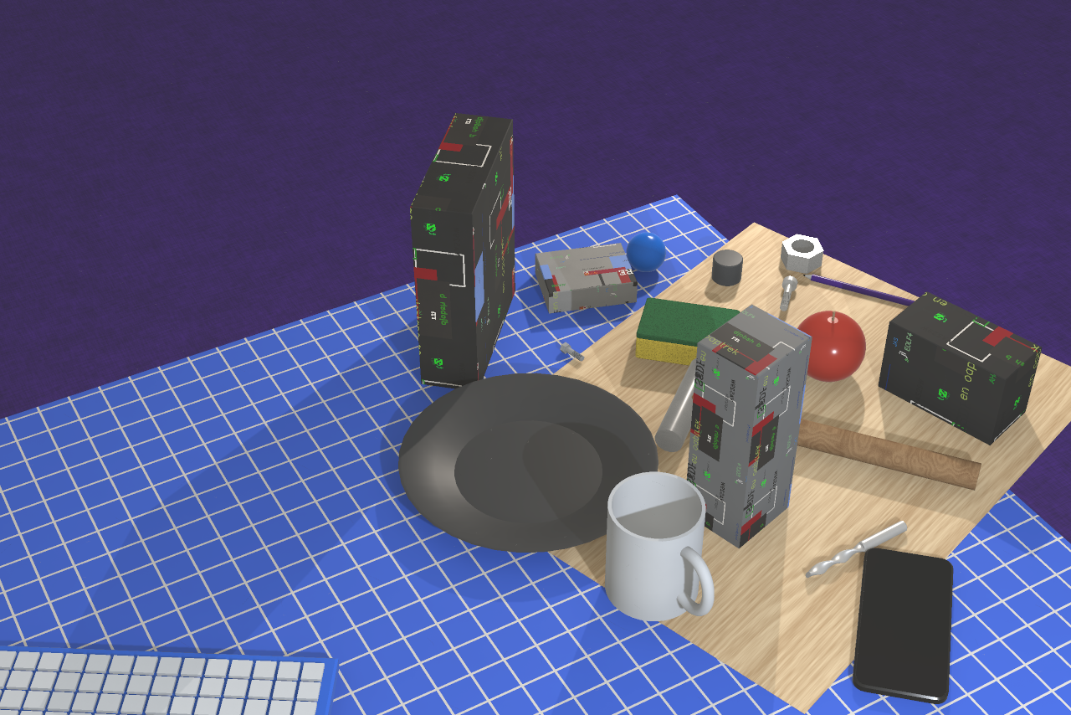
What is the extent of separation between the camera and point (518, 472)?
143.9cm

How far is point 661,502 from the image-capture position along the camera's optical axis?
52.22 inches

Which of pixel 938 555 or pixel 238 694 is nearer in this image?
pixel 238 694

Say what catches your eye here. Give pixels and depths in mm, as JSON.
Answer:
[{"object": "hammer", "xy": [832, 444], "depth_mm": 1445}]

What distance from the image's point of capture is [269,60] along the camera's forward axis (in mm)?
3644

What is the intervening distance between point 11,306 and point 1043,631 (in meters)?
2.174

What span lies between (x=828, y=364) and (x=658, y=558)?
0.337 m

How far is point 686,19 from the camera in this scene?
149.16 inches

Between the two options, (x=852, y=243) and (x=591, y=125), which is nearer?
(x=852, y=243)

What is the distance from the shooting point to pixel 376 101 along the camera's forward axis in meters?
3.502

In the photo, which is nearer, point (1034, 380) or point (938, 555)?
point (938, 555)

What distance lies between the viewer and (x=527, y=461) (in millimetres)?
1450

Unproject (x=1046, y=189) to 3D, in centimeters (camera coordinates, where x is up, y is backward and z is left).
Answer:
(34.1, -322.9, -103.7)

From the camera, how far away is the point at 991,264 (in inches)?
119.46

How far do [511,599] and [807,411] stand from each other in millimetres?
363

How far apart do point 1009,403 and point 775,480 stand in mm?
256

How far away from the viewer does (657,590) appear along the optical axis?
1.285 metres

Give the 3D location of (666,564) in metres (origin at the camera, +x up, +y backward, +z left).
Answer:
(-0.165, -1.266, -0.104)
